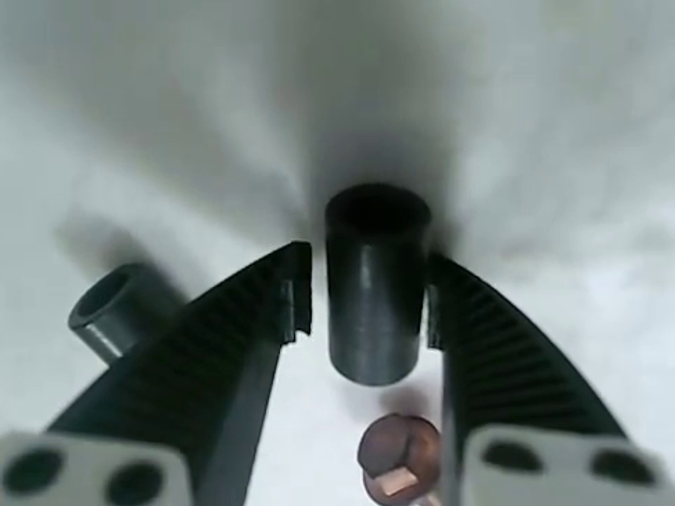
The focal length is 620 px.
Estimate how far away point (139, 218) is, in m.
0.132
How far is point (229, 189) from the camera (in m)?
0.124
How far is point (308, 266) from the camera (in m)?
0.123
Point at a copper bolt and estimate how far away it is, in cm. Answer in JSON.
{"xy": [398, 462], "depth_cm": 13.7}
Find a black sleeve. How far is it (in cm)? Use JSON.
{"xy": [377, 287], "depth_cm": 11.3}
